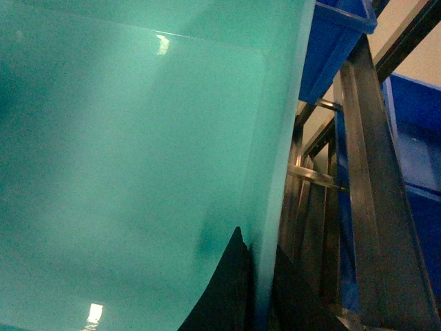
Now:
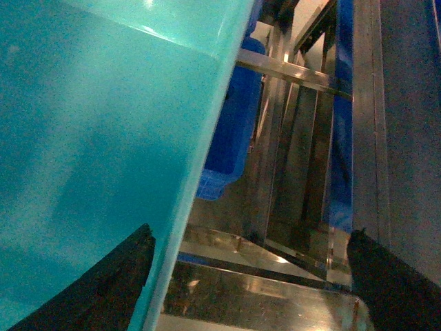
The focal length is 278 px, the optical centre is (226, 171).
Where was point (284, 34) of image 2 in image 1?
[295, 142]
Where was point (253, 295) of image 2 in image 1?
hidden
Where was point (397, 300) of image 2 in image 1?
on the gripper
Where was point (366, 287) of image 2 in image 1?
on the gripper
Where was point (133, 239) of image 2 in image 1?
on the gripper
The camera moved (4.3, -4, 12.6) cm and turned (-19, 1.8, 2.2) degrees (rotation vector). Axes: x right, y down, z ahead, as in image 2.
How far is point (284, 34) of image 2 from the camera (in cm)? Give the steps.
Match in image 1: (295, 142)
Lens distortion: small
Without the rotation = (295, 142) rotated by (19, -1.8, -2.2) degrees = (289, 39)
Disparity in x = 289 - 284 = 5 px, too small to triangulate
Estimated depth ≈ 81.7 cm
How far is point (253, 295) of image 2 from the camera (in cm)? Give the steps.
Match in image 1: hidden, so can't triangulate
Estimated depth ≈ 18.7 cm
